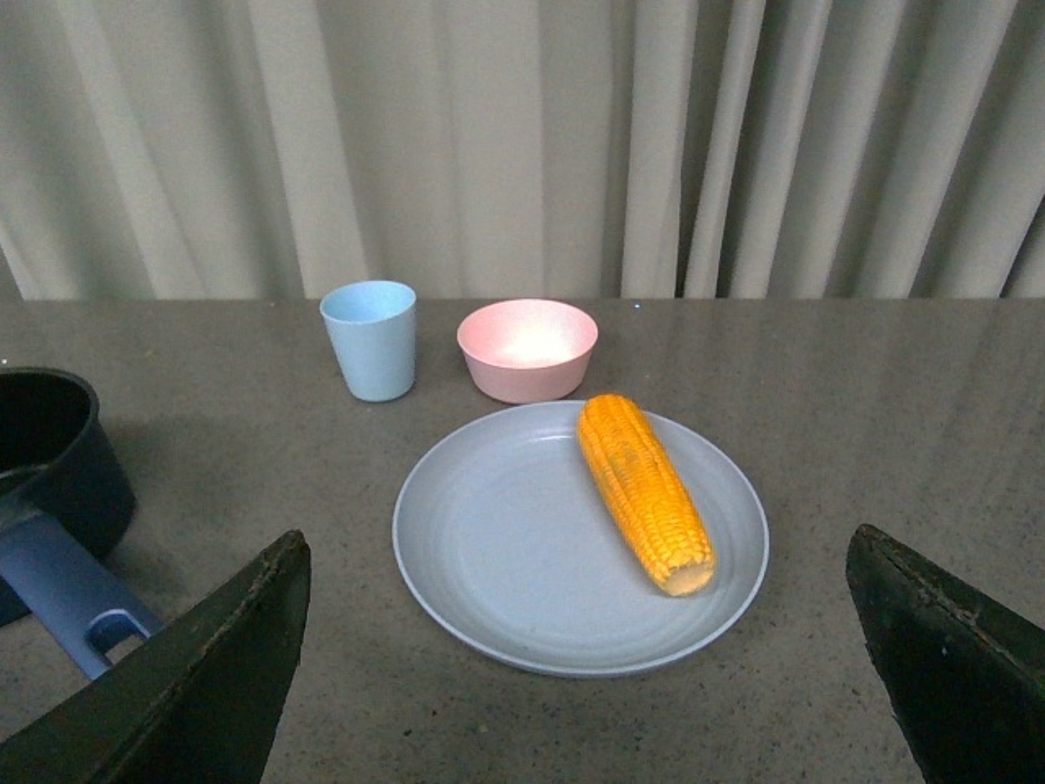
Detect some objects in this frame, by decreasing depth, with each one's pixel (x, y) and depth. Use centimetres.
pink bowl: [518, 350], 60.7 cm
light blue cup: [371, 325], 49.9 cm
gray plate: [503, 533], 41.8 cm
yellow corn cob: [637, 481], 39.3 cm

